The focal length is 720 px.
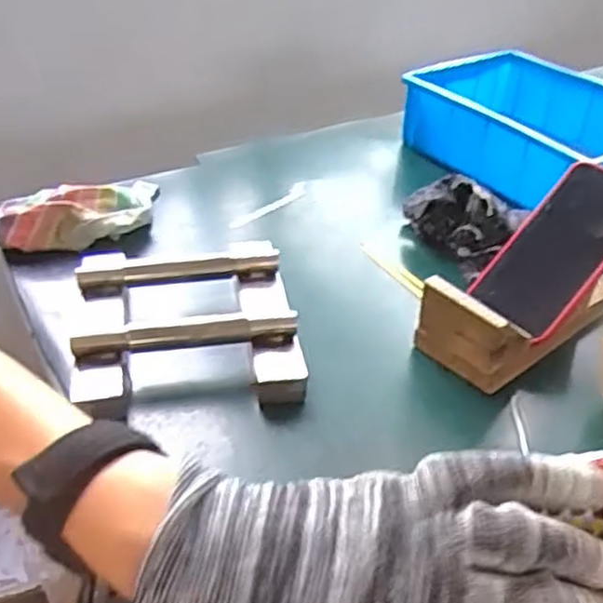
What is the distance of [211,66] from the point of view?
4.966 ft

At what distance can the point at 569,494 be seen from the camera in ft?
0.76

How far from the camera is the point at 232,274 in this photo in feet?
2.10

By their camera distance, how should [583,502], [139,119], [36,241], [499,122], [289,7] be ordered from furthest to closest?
[289,7], [139,119], [499,122], [36,241], [583,502]

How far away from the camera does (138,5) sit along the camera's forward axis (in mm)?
1391

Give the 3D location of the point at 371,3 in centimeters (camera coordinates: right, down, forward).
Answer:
(13.8, -58.9, 148.1)

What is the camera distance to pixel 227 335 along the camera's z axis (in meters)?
0.56

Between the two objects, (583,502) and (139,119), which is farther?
(139,119)

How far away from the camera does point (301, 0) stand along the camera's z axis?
1.44 metres

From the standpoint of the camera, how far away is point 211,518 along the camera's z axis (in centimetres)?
24.0

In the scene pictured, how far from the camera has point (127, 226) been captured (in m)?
0.71

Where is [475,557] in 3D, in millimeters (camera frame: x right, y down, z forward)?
(53, 78, 214)

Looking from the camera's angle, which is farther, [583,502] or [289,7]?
[289,7]

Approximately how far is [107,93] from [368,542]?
147.5cm

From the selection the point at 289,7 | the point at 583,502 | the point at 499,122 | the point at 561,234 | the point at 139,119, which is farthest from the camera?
the point at 289,7

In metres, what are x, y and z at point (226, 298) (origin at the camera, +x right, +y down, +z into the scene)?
(-0.068, -0.002, 0.654)

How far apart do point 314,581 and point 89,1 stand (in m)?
1.30

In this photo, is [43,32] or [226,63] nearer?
[43,32]

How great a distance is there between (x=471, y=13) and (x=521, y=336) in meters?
1.17

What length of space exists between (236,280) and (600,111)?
0.52 metres

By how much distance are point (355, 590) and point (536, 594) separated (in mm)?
53

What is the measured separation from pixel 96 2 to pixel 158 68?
0.746ft

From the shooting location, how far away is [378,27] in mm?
1532
